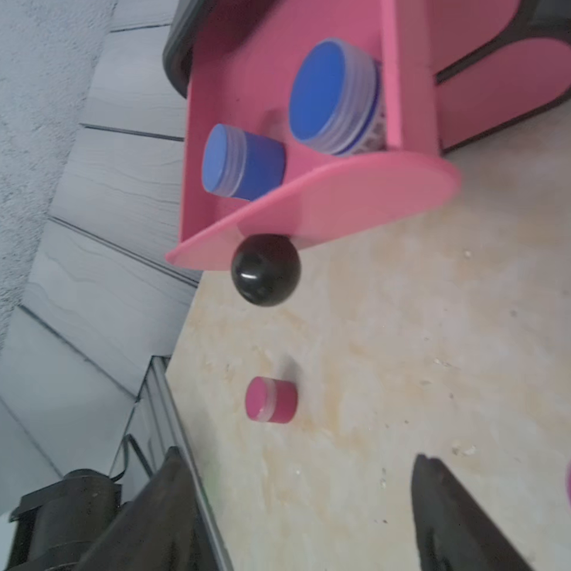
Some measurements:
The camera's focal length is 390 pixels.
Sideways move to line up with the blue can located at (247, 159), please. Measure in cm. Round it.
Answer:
left: 3 cm
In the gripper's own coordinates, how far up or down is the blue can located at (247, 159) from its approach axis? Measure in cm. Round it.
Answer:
up: 4 cm
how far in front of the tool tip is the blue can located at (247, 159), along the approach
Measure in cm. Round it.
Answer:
around 11 cm
